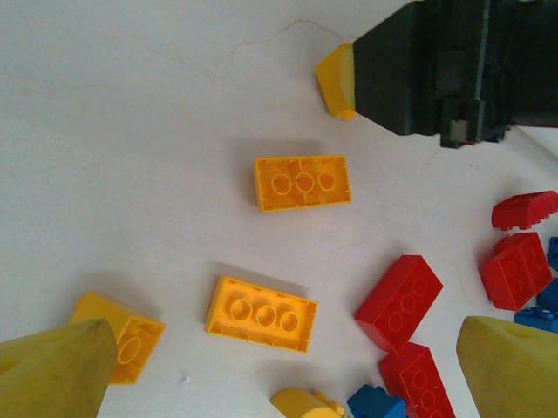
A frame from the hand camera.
(1) If the red lego seen at (390, 315) were shoved straight toward the yellow lego seen at (250, 313), which way would it slide in the camera's view, right or left?
Solution: Left
(2) Does nudging the red lego seen at (390, 315) on its left side, as the camera sees it, move it closer or farther, relative to the yellow lego seen at (250, 313)?
Solution: Farther
